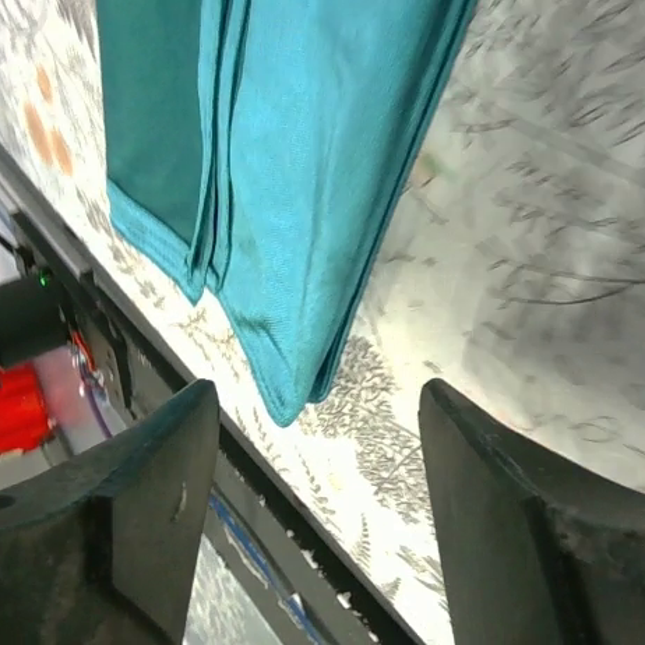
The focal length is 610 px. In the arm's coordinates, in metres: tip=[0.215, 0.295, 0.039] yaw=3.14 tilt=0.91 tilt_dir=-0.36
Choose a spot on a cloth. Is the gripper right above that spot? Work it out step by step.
Cloth: pixel (256, 184)
Spot straight below the gripper: (416, 337)
Error right in the image ≈ -0.063 m
Error up in the image ≈ 0.027 m
Image right, in the arm's axes = (cos(yaw), sin(yaw)) = (cos(3.14), sin(3.14)) = (-1.000, 0.002)
Image up, in the arm's axes = (-sin(yaw), cos(yaw)) = (-0.002, -1.000)
Move = error right · image right + error up · image up = -0.063 · (-1.000, 0.002) + 0.027 · (-0.002, -1.000) = (0.063, -0.027) m
Target = tip + move = (0.215, 0.295) + (0.063, -0.027) = (0.278, 0.268) m
Distance to move = √(0.063² + (-0.027)²) = 0.069 m
Lined up (within 0.02 m)? 0.069 ≥ 0.02, so no
